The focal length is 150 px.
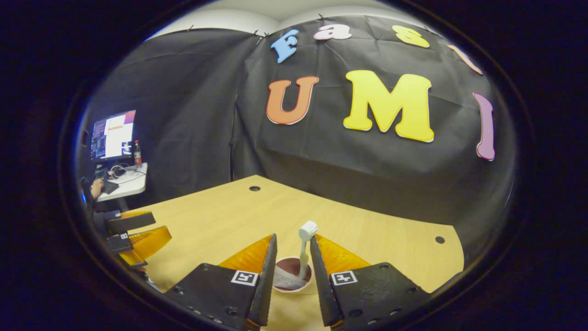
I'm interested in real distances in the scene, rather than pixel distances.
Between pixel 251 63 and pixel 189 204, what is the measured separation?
45.24 inches

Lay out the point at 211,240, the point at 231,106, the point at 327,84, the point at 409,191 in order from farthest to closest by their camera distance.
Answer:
the point at 231,106 → the point at 327,84 → the point at 409,191 → the point at 211,240

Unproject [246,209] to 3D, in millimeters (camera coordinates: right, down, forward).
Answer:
(-179, 166, 498)

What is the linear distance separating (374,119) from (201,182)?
105.1cm

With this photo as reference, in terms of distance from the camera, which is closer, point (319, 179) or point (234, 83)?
point (319, 179)

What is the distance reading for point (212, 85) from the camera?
74.3 cm

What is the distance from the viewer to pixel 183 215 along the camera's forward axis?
39.1 centimetres

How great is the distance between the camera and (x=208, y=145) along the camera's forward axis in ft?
2.77

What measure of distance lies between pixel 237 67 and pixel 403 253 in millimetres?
1504

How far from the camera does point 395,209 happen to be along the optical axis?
465 millimetres

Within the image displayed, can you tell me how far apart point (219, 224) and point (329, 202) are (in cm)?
43.6

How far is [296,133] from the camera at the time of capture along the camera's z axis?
0.69 metres

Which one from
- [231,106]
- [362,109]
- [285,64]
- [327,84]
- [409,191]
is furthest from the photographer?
[231,106]

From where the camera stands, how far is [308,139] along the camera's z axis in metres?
0.65

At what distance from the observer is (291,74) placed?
2.344 ft

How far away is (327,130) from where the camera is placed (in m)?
0.60

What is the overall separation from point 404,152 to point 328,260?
0.51m

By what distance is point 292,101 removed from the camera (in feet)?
2.31

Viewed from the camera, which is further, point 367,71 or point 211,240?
point 367,71

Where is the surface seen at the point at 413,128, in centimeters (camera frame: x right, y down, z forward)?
(41.6, -16.4, 38.3)

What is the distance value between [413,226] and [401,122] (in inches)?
17.61

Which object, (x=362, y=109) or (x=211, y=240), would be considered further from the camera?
(x=362, y=109)

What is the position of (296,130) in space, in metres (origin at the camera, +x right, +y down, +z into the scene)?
(0.003, -0.213, 0.683)
